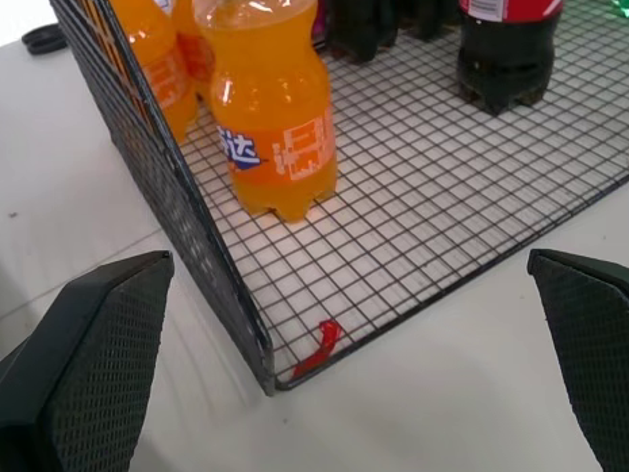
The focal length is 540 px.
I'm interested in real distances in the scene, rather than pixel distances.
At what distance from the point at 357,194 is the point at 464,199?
0.060 metres

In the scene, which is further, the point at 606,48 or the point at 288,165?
the point at 606,48

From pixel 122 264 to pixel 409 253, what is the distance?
19.9 cm

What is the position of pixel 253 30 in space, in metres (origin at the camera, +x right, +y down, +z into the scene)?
(-0.027, -0.091, 0.231)

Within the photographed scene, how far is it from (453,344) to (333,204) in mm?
111

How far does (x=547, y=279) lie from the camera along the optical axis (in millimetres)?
99

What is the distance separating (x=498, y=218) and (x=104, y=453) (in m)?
0.249

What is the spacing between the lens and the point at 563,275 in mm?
93

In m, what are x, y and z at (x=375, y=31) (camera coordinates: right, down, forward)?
(0.046, -0.154, 0.393)

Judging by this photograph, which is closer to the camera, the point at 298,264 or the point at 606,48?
the point at 298,264

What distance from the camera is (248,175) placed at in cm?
28.2

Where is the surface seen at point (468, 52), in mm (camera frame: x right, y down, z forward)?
(98, -117, 333)

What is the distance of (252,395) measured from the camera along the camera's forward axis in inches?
8.97

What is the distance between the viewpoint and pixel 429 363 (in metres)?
0.228

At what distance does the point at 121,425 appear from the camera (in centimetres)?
7.7

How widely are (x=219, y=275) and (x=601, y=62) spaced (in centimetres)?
34.0

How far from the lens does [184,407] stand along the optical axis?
0.748ft

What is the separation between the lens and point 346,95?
1.276ft

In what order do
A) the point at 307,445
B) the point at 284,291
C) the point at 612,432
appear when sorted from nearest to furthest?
1. the point at 612,432
2. the point at 307,445
3. the point at 284,291

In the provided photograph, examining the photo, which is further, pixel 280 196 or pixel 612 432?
pixel 280 196

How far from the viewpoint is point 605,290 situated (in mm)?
81

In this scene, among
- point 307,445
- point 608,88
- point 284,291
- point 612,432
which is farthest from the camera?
point 608,88

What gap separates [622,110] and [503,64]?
8.5 cm
